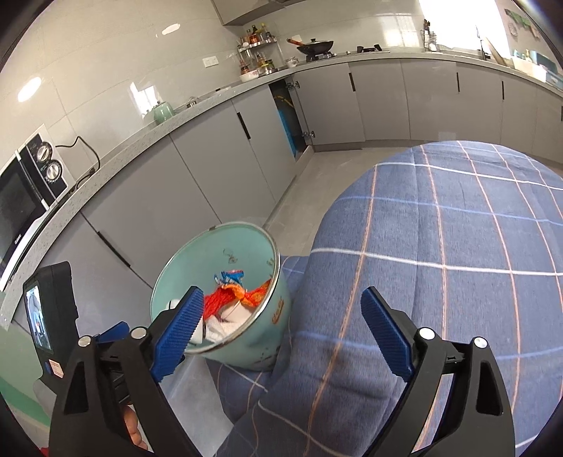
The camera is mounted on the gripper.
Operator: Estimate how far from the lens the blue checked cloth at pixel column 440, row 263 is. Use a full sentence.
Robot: From where the picture was taken, the blue checked cloth at pixel column 440, row 263 is about 6.9 in away.
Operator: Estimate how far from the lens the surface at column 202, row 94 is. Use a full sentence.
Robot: From where the picture was taken, the surface at column 202, row 94 is about 52.5 in away.
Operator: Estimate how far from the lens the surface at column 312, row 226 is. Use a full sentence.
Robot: From where the picture was taken, the surface at column 312, row 226 is about 46.3 in away.
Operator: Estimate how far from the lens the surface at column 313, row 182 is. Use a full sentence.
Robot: From where the picture was taken, the surface at column 313, row 182 is about 58.5 in away.
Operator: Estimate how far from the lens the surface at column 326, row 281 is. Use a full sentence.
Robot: From where the picture was taken, the surface at column 326, row 281 is about 8.0 in away.
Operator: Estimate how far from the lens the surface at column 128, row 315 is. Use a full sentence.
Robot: From where the picture was taken, the surface at column 128, row 315 is about 20.9 in away.
